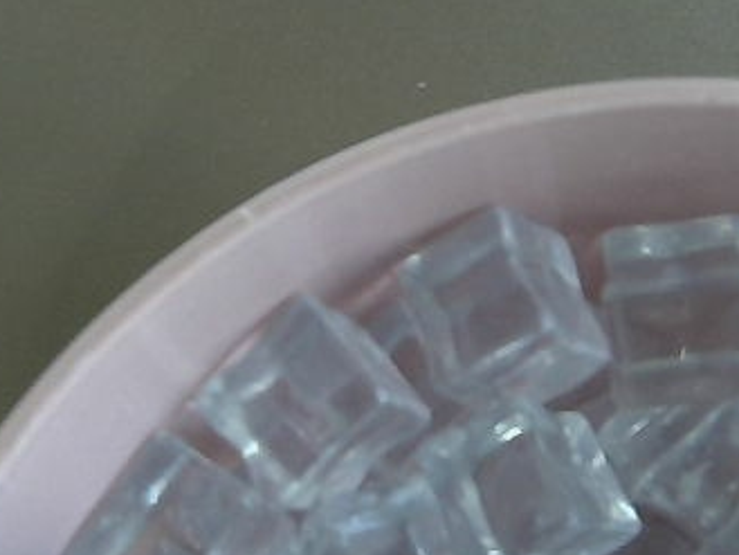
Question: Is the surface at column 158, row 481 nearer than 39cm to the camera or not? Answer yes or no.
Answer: Yes.

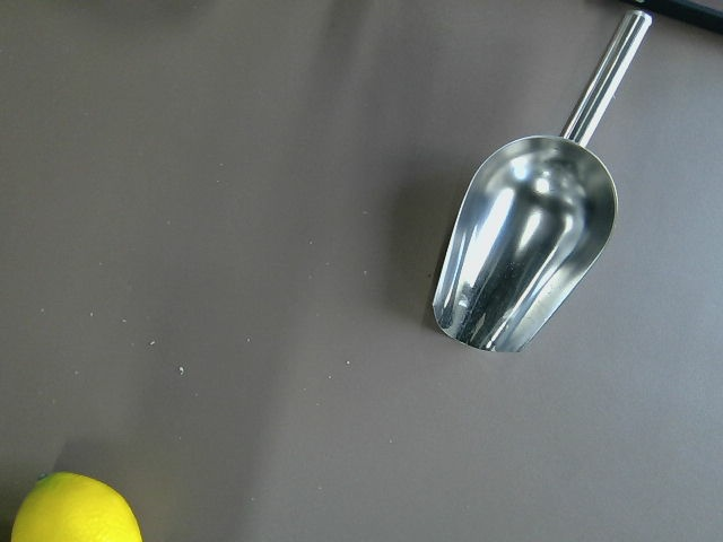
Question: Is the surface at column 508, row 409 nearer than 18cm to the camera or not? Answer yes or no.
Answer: No.

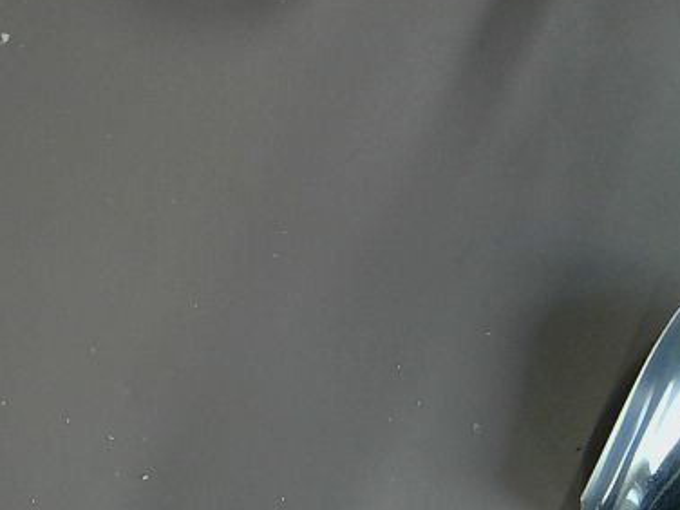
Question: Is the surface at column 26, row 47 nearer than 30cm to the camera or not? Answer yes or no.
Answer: No.

